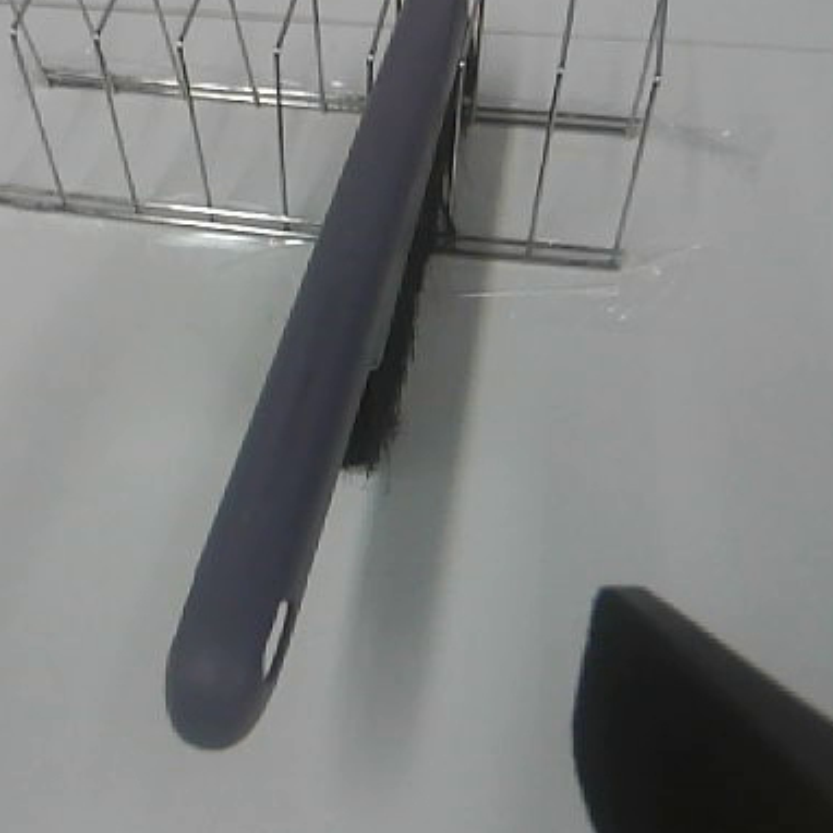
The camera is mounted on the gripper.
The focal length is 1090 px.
For the fingertips to be even with the brush handle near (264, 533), the arm must advance 0.158 m.
